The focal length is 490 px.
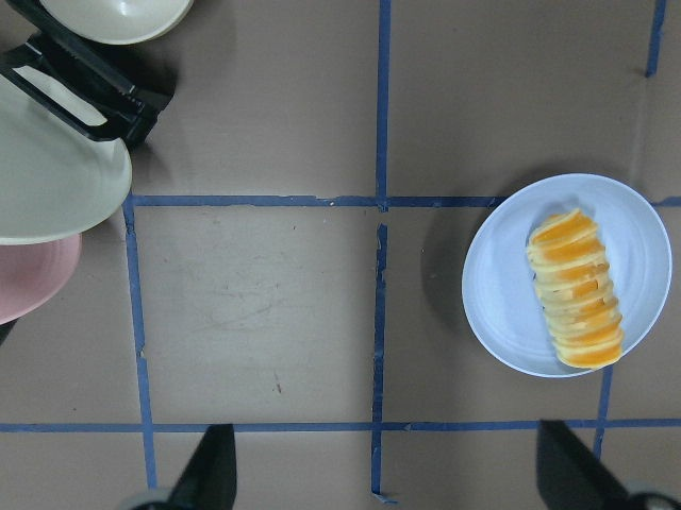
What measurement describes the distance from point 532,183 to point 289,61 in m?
0.25

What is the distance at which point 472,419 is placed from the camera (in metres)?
0.53

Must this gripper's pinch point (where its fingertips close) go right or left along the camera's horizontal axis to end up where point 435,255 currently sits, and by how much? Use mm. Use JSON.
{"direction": "right", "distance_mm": 78}

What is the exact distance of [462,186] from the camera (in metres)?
0.47

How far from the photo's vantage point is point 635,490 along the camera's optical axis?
549 mm

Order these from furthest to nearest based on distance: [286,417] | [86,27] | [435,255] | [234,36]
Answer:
[286,417] → [435,255] → [234,36] → [86,27]

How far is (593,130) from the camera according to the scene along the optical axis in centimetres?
46.1

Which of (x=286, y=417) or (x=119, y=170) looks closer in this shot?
(x=119, y=170)

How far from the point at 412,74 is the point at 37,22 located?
0.30 meters

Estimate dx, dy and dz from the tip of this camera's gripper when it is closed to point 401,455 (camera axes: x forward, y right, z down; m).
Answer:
(0.373, 0.051, 0.157)

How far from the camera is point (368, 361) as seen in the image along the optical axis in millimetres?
508

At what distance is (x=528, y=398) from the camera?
0.52 metres

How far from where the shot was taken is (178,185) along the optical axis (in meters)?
0.46

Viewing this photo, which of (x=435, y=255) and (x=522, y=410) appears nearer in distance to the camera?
(x=435, y=255)

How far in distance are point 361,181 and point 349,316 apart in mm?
135

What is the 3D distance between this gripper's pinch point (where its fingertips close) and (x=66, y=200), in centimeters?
33.1

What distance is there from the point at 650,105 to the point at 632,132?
0.03 metres

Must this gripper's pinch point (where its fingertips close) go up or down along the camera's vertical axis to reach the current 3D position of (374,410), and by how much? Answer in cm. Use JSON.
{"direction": "down", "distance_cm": 10.5}

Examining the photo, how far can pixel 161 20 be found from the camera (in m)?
0.40

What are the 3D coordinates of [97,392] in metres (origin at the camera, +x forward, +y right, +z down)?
(0.509, -0.254, 0.140)

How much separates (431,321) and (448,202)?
0.398 feet

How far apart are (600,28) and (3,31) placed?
0.53 meters

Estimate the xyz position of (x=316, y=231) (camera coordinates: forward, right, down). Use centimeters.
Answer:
(47.6, -2.6, -2.5)

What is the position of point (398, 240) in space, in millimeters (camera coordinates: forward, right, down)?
(480, 54, -16)

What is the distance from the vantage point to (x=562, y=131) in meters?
0.46

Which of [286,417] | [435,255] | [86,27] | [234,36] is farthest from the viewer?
[286,417]

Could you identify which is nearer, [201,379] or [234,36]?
[234,36]
